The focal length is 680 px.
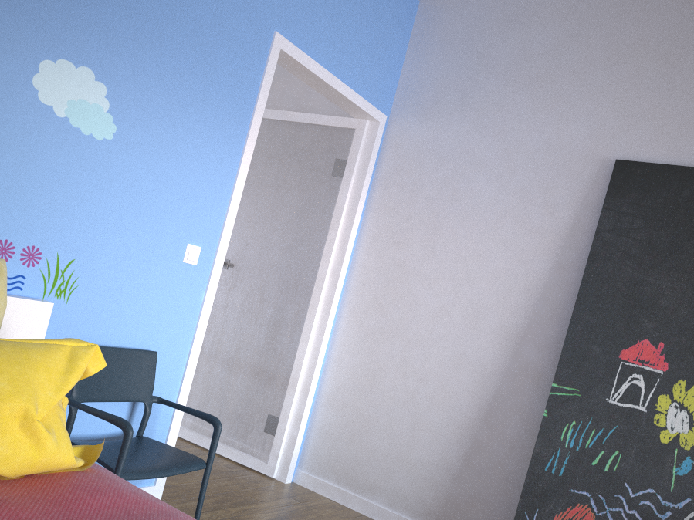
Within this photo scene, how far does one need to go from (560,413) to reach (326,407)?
133 centimetres

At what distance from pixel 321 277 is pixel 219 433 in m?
1.41

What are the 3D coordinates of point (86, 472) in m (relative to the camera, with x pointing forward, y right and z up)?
(1.74, -0.67, -0.55)

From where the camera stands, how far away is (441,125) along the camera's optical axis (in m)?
3.74

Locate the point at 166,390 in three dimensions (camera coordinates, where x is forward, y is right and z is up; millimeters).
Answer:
(2881, -768, -556)

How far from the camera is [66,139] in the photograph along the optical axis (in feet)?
7.56

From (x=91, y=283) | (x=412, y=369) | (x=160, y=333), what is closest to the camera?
(x=91, y=283)

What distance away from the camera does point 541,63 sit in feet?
11.5

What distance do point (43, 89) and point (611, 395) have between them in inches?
97.7

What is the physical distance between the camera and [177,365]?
2908mm

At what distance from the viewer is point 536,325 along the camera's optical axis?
3.26 meters

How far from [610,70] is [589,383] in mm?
1496

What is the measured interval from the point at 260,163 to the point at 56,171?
1.95 m

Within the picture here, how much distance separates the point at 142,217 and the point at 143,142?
0.92ft

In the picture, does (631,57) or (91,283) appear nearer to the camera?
(91,283)

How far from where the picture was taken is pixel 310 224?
393 cm

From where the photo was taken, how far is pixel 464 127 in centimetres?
366

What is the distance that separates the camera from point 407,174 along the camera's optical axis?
3792 mm

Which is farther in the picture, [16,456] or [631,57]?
[631,57]

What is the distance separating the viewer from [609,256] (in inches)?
121

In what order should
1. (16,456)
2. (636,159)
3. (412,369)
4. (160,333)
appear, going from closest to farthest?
(16,456) < (160,333) < (636,159) < (412,369)

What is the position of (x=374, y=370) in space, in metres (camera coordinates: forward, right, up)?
(3.67, 0.15, -0.60)

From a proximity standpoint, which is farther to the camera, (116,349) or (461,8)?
(461,8)
